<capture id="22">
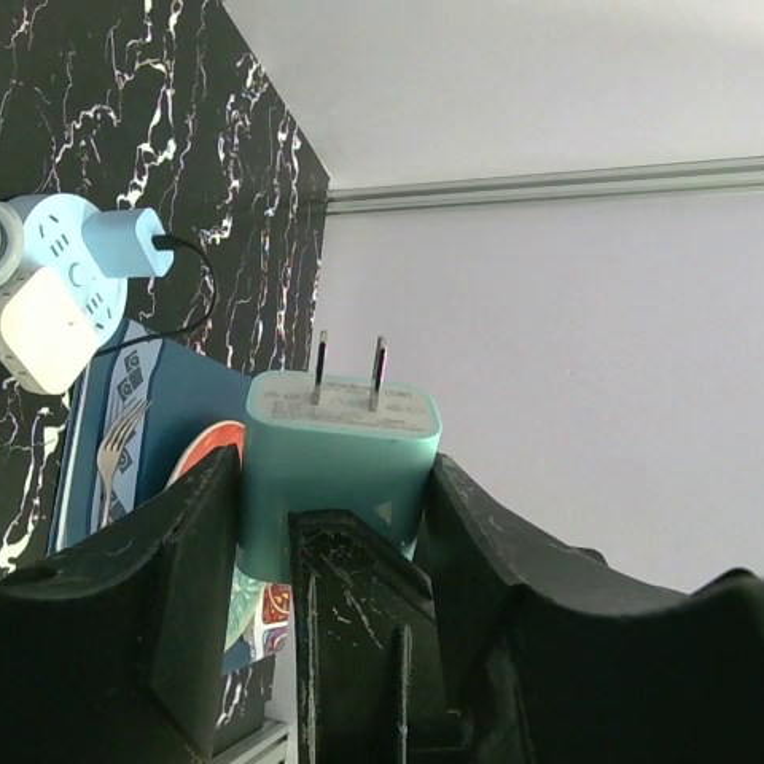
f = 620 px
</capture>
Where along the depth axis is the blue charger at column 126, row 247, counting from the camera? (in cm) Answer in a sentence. The distance between the lens and the blue charger at column 126, row 247 is 39.3 centimeters.
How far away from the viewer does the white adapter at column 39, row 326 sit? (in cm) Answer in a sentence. The white adapter at column 39, row 326 is at a depth of 34.2 centimeters.
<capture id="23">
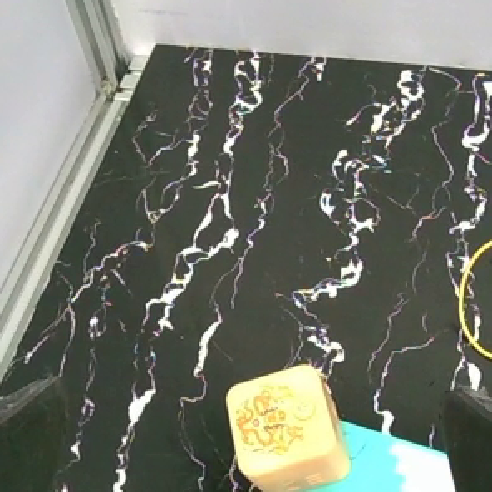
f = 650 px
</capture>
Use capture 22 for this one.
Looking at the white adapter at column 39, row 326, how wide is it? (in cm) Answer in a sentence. The white adapter at column 39, row 326 has a width of 6.5 centimeters.
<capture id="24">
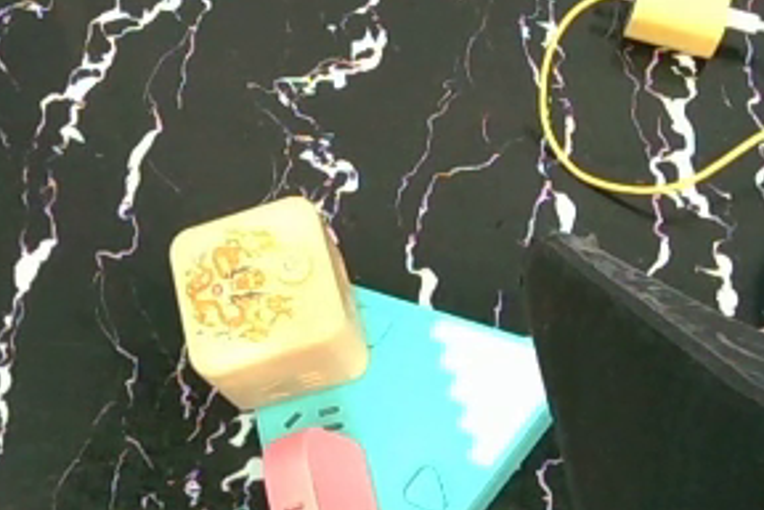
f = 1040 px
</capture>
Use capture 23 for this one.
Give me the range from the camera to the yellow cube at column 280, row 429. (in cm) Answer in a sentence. The camera is separated from the yellow cube at column 280, row 429 by 35.9 centimeters.
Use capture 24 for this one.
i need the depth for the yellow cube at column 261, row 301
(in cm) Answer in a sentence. The z-distance from the camera to the yellow cube at column 261, row 301 is 35.8 centimeters.
